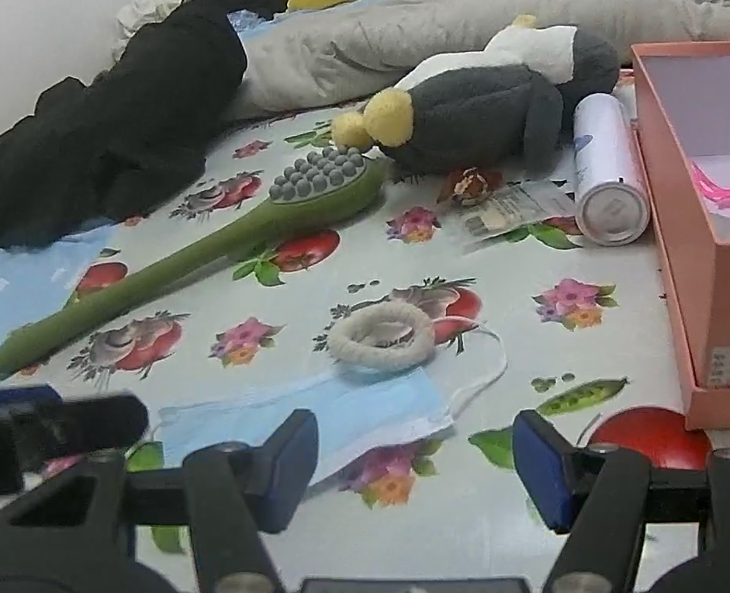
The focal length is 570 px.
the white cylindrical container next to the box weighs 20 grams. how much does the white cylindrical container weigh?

it weighs 20 grams.

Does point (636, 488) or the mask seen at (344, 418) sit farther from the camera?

the mask seen at (344, 418)

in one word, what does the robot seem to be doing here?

grasping

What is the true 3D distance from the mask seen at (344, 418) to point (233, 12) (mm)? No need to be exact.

around 1857 mm

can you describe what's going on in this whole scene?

a dark gripper is reaching over a surface covered with a fruit and flower print. a bunch of everyday items are lying around on it, including a plush toy, a face mask, a fabric ring and a long green brush. there's some bunched-up fabric at the back and a pinkish box on the right.

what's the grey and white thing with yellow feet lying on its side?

a plush penguin

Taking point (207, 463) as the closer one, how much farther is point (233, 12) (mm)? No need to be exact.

around 1712 mm

